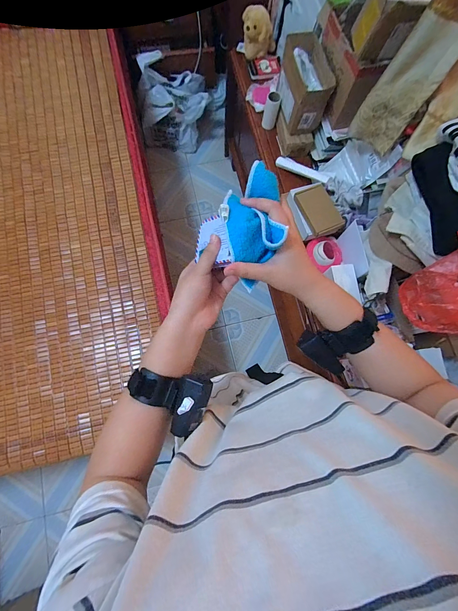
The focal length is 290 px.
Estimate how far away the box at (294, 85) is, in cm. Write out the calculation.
Endpoints: (296, 33), (311, 133)
True size ≈ 29.4 cm
Apparent size = √((311 − 296)² + (133 − 33)²) = 101 px
Depth = focal length × true size / apparent size = 290 × 29.4 / 101 = 84.4 cm
